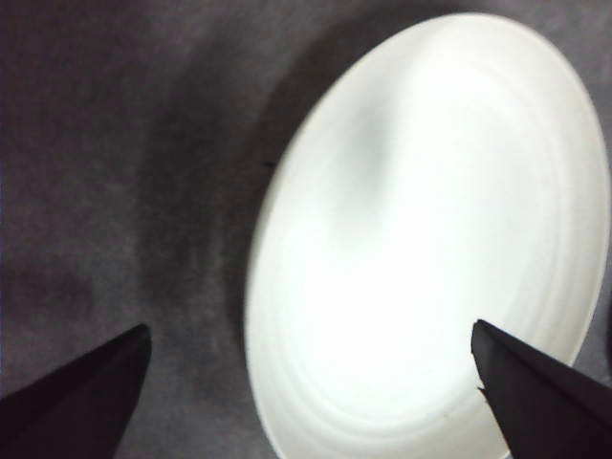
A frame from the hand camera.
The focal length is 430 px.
Give me the side offset to the white plate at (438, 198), measured from the fingertips. Right 2 in.
